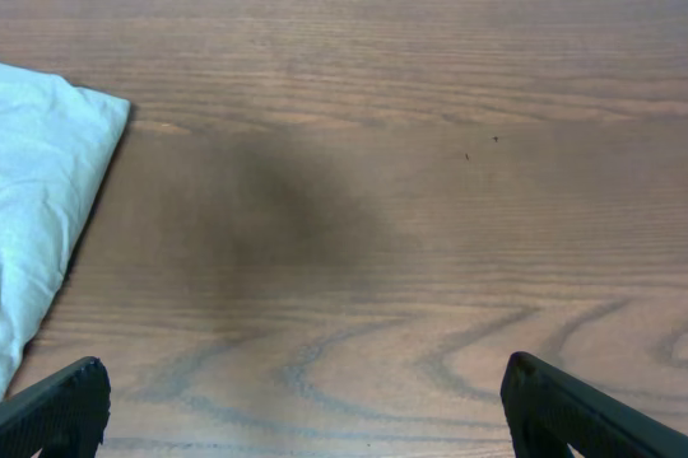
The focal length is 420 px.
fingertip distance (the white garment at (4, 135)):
319 mm
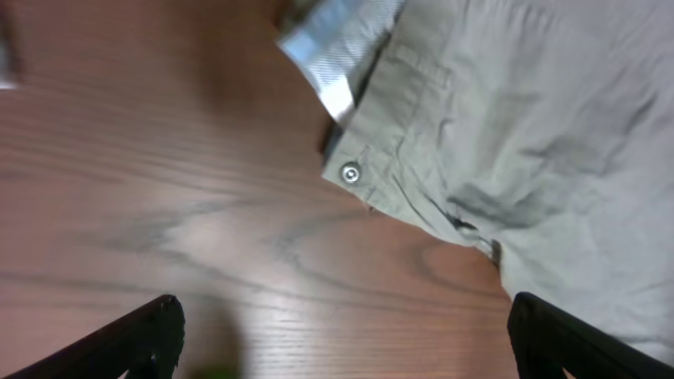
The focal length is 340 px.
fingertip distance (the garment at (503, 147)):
241 mm
